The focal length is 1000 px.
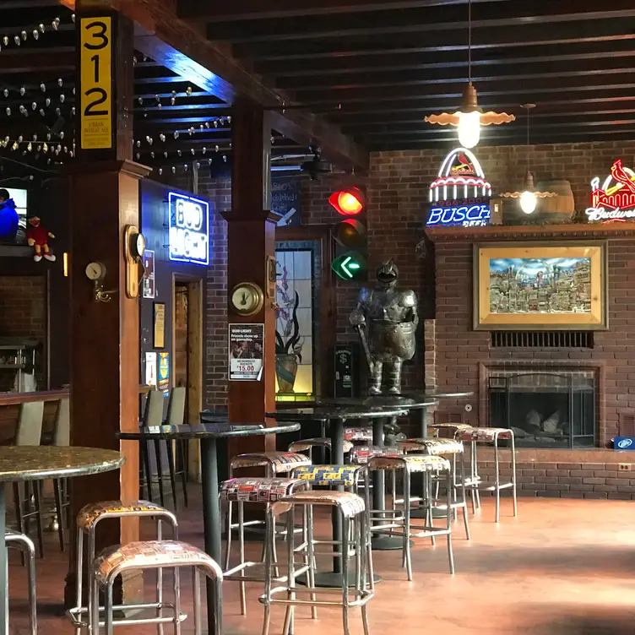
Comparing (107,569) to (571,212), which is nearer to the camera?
(107,569)

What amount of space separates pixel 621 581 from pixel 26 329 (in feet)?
23.9

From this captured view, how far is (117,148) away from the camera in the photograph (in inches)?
202

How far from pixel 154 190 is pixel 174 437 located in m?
5.92

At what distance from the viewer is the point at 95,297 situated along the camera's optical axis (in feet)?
16.9

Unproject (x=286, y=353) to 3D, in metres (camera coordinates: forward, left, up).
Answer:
(11.03, 0.34, -0.39)

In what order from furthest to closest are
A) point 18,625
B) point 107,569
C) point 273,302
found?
point 273,302 > point 18,625 > point 107,569

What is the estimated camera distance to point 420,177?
1037cm

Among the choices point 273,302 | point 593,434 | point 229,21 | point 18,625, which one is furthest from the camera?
point 593,434

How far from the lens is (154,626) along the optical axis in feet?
16.0

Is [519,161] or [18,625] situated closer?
[18,625]

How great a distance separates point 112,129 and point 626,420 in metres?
6.24

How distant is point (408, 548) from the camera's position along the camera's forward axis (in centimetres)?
581

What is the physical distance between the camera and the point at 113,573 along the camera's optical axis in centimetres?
328

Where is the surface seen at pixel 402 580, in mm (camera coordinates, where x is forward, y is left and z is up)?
(5762, -487, -1510)

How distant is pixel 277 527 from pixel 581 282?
447 cm

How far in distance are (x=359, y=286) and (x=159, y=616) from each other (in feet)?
21.1

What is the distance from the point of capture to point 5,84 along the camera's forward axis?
7.44m

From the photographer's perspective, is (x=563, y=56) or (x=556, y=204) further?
(x=556, y=204)

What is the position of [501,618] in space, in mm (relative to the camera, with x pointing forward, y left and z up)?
(4934, -903, -1480)

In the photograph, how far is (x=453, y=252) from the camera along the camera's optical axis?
32.2 feet

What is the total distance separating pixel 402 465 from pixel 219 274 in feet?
18.7

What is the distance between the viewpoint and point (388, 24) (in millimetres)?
6023
